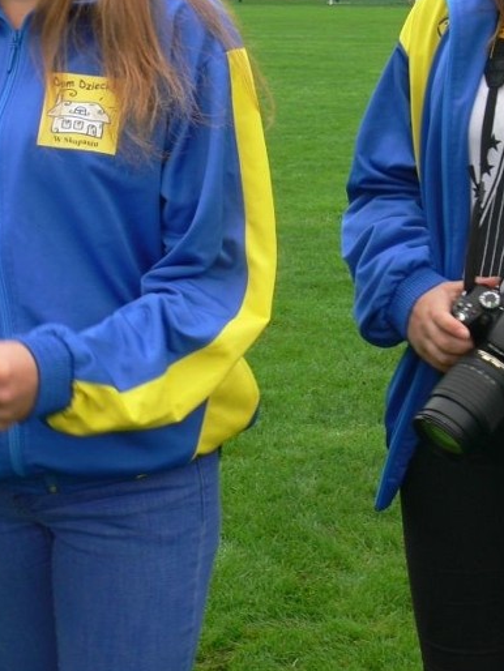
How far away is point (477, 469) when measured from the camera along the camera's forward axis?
8.01 feet

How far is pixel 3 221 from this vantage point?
2.08m

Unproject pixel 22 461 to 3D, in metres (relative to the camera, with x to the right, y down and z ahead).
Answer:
(-0.33, 0.18, 2.09)

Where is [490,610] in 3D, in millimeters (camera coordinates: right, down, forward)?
(396, 457, 2491)

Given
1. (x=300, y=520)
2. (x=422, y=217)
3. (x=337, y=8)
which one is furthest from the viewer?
(x=337, y=8)

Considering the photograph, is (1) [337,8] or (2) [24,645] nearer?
(2) [24,645]

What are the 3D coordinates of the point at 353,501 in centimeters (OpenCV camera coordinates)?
(33, 55, 491)

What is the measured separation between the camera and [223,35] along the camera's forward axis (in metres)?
2.15

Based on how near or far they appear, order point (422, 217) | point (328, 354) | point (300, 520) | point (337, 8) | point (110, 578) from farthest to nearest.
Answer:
point (337, 8), point (328, 354), point (300, 520), point (422, 217), point (110, 578)

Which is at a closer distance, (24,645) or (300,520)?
(24,645)

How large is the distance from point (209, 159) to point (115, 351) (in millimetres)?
315

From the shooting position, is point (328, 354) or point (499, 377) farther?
point (328, 354)

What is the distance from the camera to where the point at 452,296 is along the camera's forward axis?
2.40m

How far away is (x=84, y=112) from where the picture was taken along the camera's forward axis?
6.84 feet

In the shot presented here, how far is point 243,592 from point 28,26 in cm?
242

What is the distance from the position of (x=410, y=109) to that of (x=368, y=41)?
79.2 ft

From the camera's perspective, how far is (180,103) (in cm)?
207

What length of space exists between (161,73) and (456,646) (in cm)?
111

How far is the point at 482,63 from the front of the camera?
2.42 meters

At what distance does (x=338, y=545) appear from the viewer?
4.55m

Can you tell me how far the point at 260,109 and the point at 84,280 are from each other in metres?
0.38

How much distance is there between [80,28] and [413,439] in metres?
0.93

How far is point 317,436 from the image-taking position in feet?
18.1
